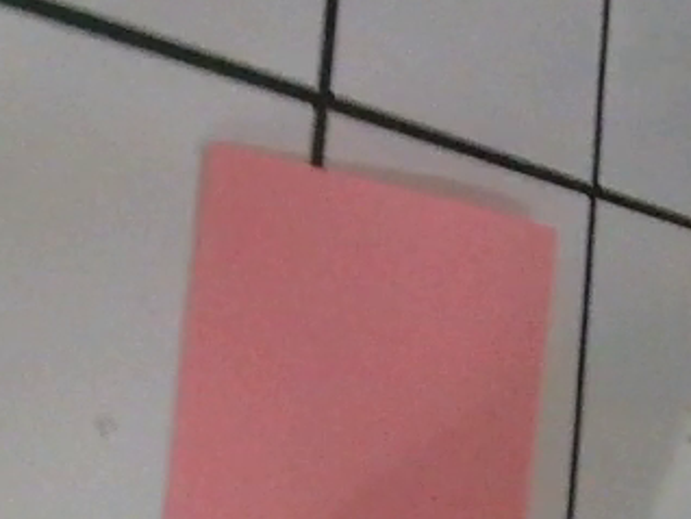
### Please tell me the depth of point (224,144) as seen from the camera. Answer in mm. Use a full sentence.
Relative to the camera, point (224,144) sits at a depth of 165 mm.

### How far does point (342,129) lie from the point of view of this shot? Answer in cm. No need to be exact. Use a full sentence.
From the viewpoint of this photo, point (342,129) is 19 cm away.

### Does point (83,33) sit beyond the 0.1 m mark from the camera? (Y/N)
Y

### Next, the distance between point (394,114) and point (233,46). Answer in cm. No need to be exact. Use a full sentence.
Measured in 3D, the distance from point (394,114) to point (233,46) is 4 cm.

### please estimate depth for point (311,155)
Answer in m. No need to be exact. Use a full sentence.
Along the camera's viewing axis, point (311,155) is 0.18 m out.

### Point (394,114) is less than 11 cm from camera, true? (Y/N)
N

